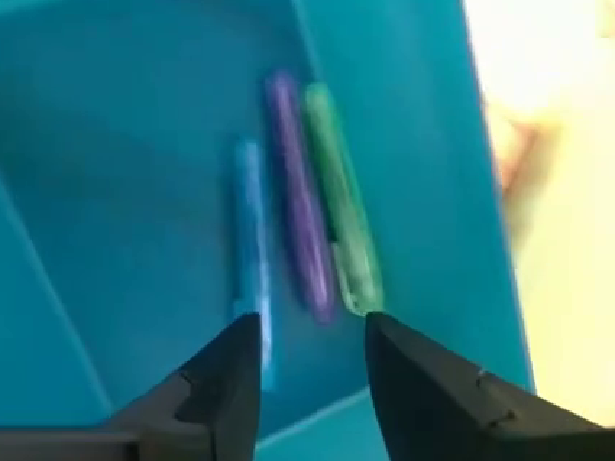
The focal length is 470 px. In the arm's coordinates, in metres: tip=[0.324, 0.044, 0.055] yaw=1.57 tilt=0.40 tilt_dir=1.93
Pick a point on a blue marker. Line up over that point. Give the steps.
Blue marker: at (252, 252)
Going straight down, the gripper lands at: (236, 273)
Error right in the image ≈ 0.006 m
Error up in the image ≈ 0.008 m
Image right, in the arm's axes = (cos(yaw), sin(yaw)) = (cos(1.57), sin(1.57)) = (0.001, 1.000)
Image up, in the arm's axes = (-sin(yaw), cos(yaw)) = (-1.000, 0.001)
Move = error right · image right + error up · image up = 0.006 · (0.001, 1.000) + 0.008 · (-1.000, 0.001) = (-0.008, 0.006) m
New position = tip + move = (0.324, 0.044) + (-0.008, 0.006) = (0.316, 0.050) m
Length of the move = √((-0.008)² + 0.006²) = 0.010 m
Lined up to begin with (within 0.02 m)? 0.010 < 0.02, so yes
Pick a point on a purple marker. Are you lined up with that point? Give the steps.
Purple marker: at (298, 194)
Going straight down, the gripper lands at: (236, 273)
Error right in the image ≈ 0.021 m
Error up in the image ≈ 0.029 m
Image right, in the arm's axes = (cos(yaw), sin(yaw)) = (cos(1.57), sin(1.57)) = (0.001, 1.000)
Image up, in the arm's axes = (-sin(yaw), cos(yaw)) = (-1.000, 0.001)
Move = error right · image right + error up · image up = 0.021 · (0.001, 1.000) + 0.029 · (-1.000, 0.001) = (-0.029, 0.021) m
New position = tip + move = (0.324, 0.044) + (-0.029, 0.021) = (0.295, 0.065) m
Length of the move = √((-0.029)² + 0.021²) = 0.036 m
Lined up (within 0.02 m)? 0.036 ≥ 0.02, so no
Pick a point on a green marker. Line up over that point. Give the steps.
Green marker: at (340, 201)
Going straight down, the gripper lands at: (236, 273)
Error right in the image ≈ 0.035 m
Error up in the image ≈ 0.026 m
Image right, in the arm's axes = (cos(yaw), sin(yaw)) = (cos(1.57), sin(1.57)) = (0.001, 1.000)
Image up, in the arm's axes = (-sin(yaw), cos(yaw)) = (-1.000, 0.001)
Move = error right · image right + error up · image up = 0.035 · (0.001, 1.000) + 0.026 · (-1.000, 0.001) = (-0.026, 0.035) m
New position = tip + move = (0.324, 0.044) + (-0.026, 0.035) = (0.298, 0.079) m
Length of the move = √((-0.026)² + 0.035²) = 0.044 m
Lined up to begin with (within 0.02 m)? 0.044 ≥ 0.02, so no
